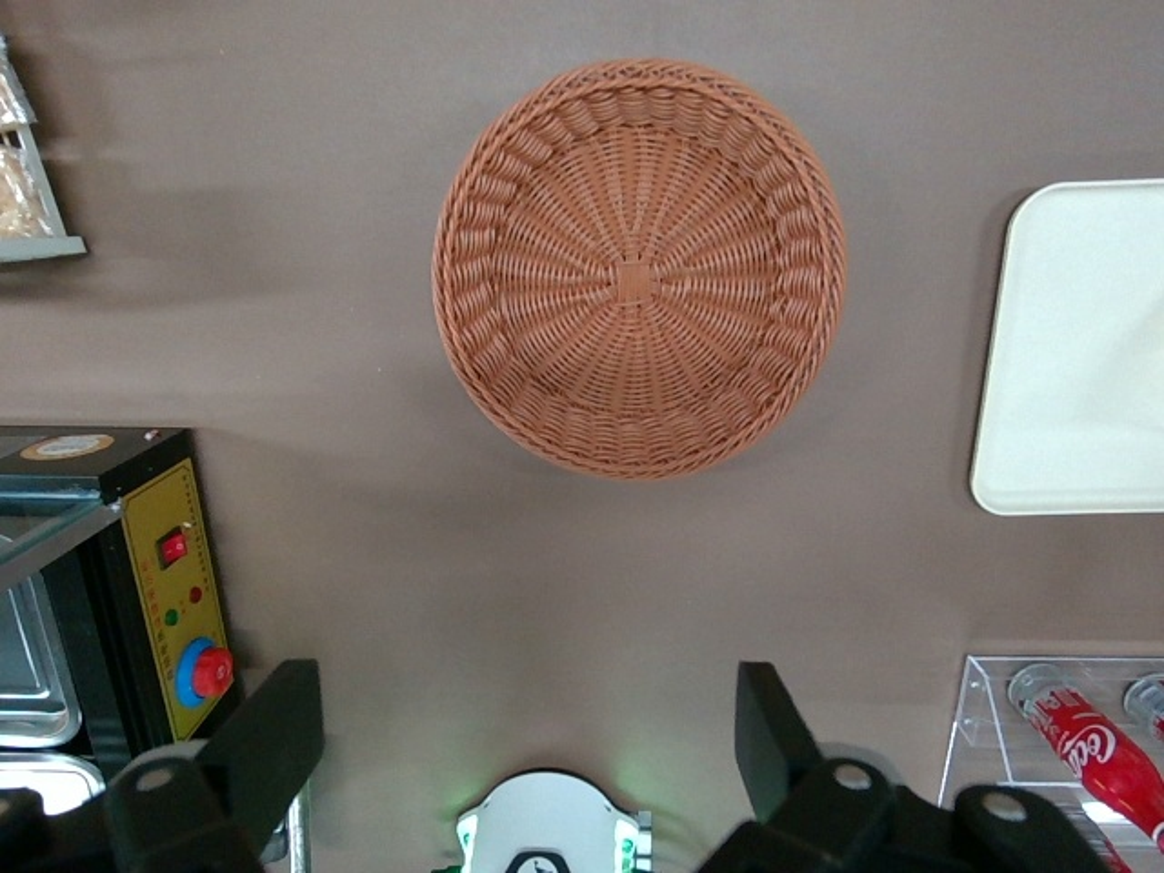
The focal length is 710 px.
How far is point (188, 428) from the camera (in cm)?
60.7
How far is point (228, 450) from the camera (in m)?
0.614
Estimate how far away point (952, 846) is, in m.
0.096
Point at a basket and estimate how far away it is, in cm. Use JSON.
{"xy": [641, 253], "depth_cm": 53.3}
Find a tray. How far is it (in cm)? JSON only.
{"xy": [1073, 399], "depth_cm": 56.9}
